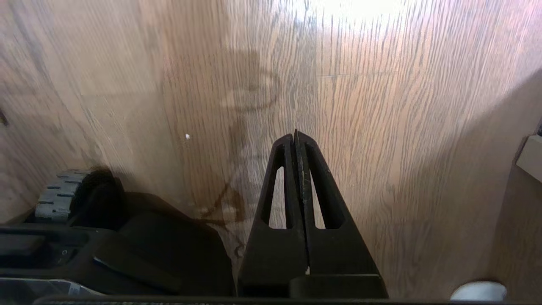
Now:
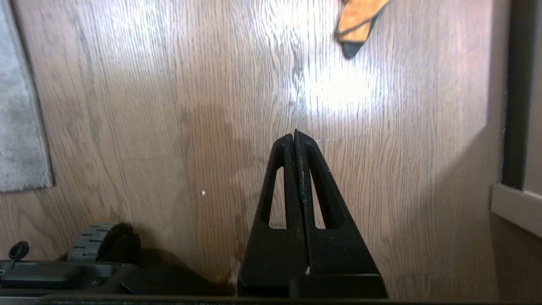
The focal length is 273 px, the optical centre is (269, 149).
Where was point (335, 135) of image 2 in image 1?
[350, 71]
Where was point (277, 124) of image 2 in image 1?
[276, 53]
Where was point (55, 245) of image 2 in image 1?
[28, 186]
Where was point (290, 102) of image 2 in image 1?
[296, 24]
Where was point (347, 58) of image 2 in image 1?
out of view
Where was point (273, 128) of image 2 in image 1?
[271, 59]
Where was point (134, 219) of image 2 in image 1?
[111, 163]
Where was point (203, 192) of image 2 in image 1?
[187, 135]
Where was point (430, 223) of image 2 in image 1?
[444, 174]
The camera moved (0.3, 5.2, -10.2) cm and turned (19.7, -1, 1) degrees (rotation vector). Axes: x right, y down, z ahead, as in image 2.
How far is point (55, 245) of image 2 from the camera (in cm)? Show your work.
Same point in image 1: (28, 186)
Lens distortion: small
Corrected for the turn = (28, 186) rotated by (-19.7, 1, -1) degrees = (10, 294)
Disparity in y = 294 - 245 = 49 px
Pixels from centre = 294 - 149 = 145 px
Depth = (focal length × move down - pixels from centre × move ahead) / disparity = (273 × 5.2 - 145 × (-10.2)) / 49 = (1419.6 - (-1479)) / 49 = 2898.6 / 49 = 59.2 cm
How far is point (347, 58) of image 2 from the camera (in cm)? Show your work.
Same point in image 1: out of view, so can't triangulate
Depth by eye ≈ 51.6 cm
